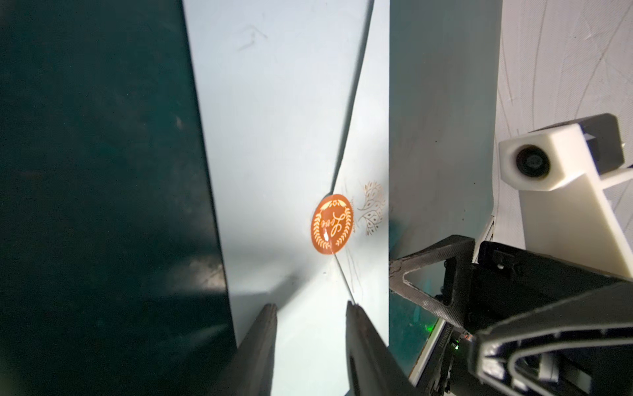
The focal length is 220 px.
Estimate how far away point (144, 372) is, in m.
0.066
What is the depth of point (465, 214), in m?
0.299
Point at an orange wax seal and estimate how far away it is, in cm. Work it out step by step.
Position in the image: (332, 219)
Endpoints: (332, 195), (332, 253)
Span in pixels = 253 - 195 = 58 px
True span ≈ 2.9 cm
Depth = focal length × true span / span in pixels = 220 × 2.9 / 58 = 11.0 cm
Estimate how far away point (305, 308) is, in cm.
10.7
